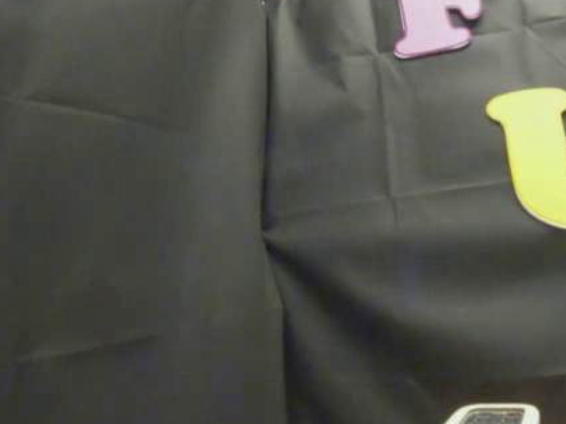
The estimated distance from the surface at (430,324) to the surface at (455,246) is 17 cm.
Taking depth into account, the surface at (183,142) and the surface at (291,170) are 26 cm apart.
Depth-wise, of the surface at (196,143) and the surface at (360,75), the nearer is the surface at (196,143).
